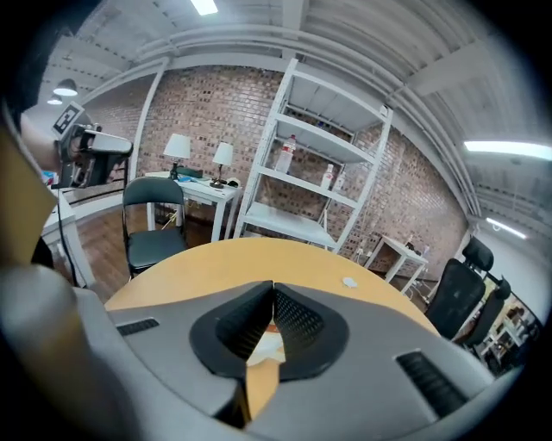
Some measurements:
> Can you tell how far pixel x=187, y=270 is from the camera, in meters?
0.267 meters
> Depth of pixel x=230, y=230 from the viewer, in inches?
63.3 inches
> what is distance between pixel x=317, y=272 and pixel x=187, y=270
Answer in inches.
15.6 inches
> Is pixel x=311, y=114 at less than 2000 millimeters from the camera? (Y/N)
Y
